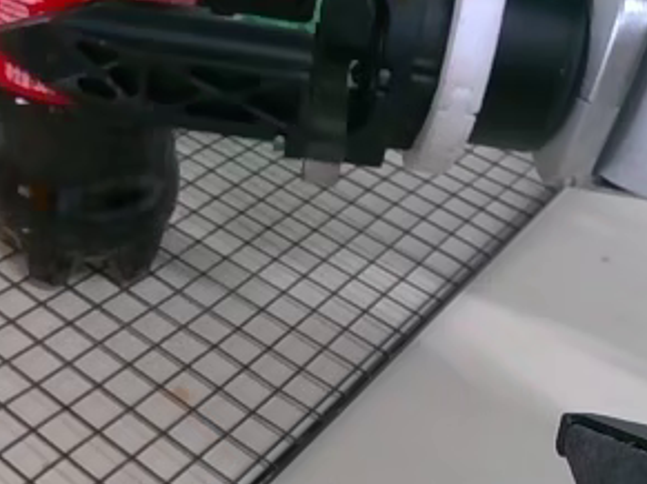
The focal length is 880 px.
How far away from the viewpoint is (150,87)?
0.686ft

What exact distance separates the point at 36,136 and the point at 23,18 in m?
0.03

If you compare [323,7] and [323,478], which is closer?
[323,7]

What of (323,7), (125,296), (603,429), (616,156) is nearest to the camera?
(603,429)

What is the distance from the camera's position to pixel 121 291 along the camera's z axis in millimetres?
275

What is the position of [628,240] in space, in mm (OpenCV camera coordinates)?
(119, 1, 371)

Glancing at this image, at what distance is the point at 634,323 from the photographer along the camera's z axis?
32.9cm

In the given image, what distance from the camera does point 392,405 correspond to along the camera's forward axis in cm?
26.5

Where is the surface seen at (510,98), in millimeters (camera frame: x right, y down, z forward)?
(43, -33, 220)

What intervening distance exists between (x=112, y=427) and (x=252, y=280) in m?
0.08

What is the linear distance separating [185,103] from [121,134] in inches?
1.44

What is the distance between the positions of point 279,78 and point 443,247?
14.9 cm

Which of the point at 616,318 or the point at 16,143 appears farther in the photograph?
the point at 616,318

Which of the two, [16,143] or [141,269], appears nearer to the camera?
[16,143]

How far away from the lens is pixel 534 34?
21.5 cm

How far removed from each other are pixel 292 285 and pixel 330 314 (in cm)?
1.7

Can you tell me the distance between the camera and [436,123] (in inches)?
8.40

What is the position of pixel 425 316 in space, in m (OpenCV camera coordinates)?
(0.033, 0.025, 0.301)

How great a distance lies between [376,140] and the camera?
21.5cm

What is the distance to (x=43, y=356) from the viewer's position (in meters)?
0.25

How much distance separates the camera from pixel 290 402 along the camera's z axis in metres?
0.26

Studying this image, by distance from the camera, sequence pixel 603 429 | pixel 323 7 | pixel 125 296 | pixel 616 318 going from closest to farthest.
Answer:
pixel 603 429 → pixel 323 7 → pixel 125 296 → pixel 616 318

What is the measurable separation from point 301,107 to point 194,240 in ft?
0.36
